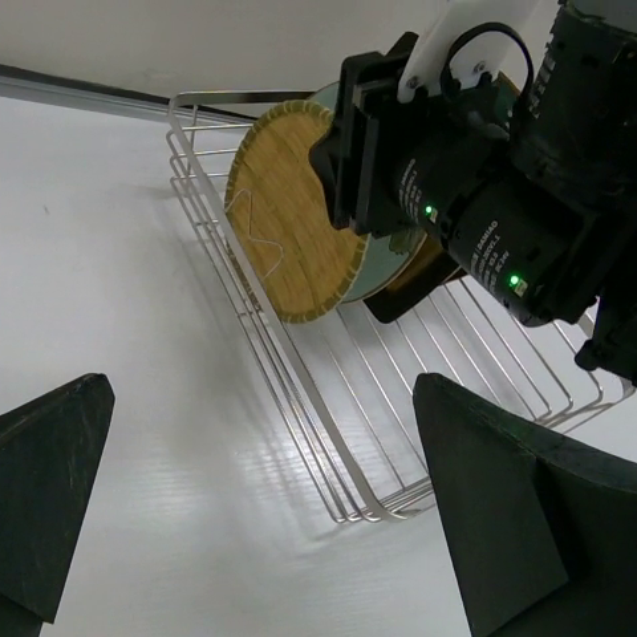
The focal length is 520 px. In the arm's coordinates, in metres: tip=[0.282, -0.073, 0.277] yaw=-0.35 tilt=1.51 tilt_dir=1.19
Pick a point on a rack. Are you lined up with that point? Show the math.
Rack: at (340, 372)
Going straight down, the gripper lands at: (154, 561)
Gap right in the image ≈ 0.152 m
Gap up in the image ≈ 0.174 m
Image right, in the arm's axes = (cos(yaw), sin(yaw)) = (cos(-0.35), sin(-0.35)) = (0.939, -0.343)
Image up, in the arm's axes = (-sin(yaw), cos(yaw)) = (0.343, 0.939)
Move = gap right × image right + gap up × image up = 0.152 × (0.939, -0.343) + 0.174 × (0.343, 0.939) = (0.202, 0.111) m
New position = tip + move = (0.282, -0.073) + (0.202, 0.111) = (0.484, 0.038) m
Length of the move = √(0.202² + 0.111²) = 0.230 m
Lined up (within 0.02 m)? 0.230 ≥ 0.02, so no
